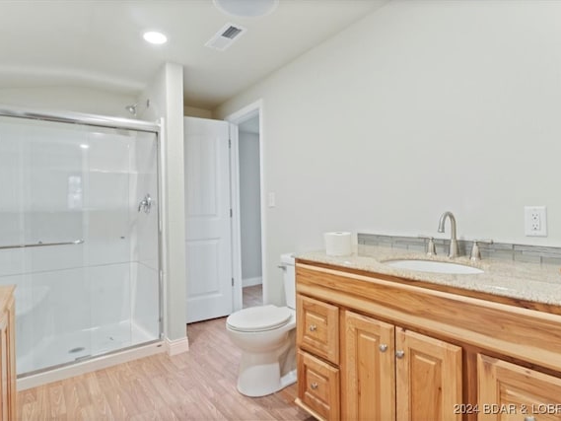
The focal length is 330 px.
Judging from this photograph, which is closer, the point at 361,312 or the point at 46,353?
the point at 361,312

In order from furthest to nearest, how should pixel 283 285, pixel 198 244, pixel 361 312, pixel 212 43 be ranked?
pixel 198 244, pixel 283 285, pixel 212 43, pixel 361 312

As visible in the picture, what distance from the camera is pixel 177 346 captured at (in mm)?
2569

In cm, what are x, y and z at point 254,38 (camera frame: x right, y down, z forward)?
(-18, -117, 222)

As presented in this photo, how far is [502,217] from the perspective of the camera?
1431 millimetres

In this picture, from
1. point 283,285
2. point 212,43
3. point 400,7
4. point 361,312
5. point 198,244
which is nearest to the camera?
point 361,312

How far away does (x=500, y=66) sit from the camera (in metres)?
1.42

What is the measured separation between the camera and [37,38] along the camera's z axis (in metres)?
2.08

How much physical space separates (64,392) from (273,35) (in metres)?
2.66

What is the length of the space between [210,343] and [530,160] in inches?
99.0

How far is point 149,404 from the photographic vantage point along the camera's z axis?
1.90 m

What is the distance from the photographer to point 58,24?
76.7 inches

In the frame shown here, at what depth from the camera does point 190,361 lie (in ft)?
7.99

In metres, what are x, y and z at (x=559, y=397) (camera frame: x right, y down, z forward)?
(0.72, 0.49, 0.85)

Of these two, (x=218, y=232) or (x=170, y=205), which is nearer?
(x=170, y=205)

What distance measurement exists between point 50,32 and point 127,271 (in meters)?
1.97

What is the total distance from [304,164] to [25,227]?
2269mm

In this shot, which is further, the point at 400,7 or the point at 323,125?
the point at 323,125

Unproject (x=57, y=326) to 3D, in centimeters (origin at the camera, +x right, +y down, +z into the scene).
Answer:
(-184, 96, 267)

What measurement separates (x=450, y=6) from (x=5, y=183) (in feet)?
10.2

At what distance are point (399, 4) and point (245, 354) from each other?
7.36 feet

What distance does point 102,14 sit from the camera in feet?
6.24

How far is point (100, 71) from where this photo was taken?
2.68 metres
